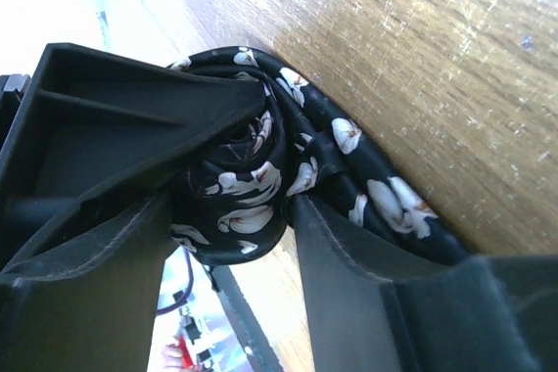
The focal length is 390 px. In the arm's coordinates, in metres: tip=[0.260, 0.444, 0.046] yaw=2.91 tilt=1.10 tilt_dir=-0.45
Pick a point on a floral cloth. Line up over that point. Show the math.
Floral cloth: at (302, 146)
Where the gripper would land: (296, 166)
Gap right in the picture ≈ 0.014 m
Gap up in the picture ≈ 0.025 m
Picture right, in the arm's axes = (cos(yaw), sin(yaw)) = (cos(2.91), sin(2.91)) = (-0.973, 0.230)
Picture up, in the arm's axes = (-sin(yaw), cos(yaw)) = (-0.230, -0.973)
Move = gap right × picture right + gap up × picture up = 0.014 × (-0.973, 0.230) + 0.025 × (-0.230, -0.973) = (-0.019, -0.021) m
New position = tip + move = (0.260, 0.444) + (-0.019, -0.021) = (0.241, 0.423) m
Length of the move = √((-0.019)² + (-0.021)²) = 0.028 m
Lined up before the move (within 0.02 m)? 0.028 ≥ 0.02, so no
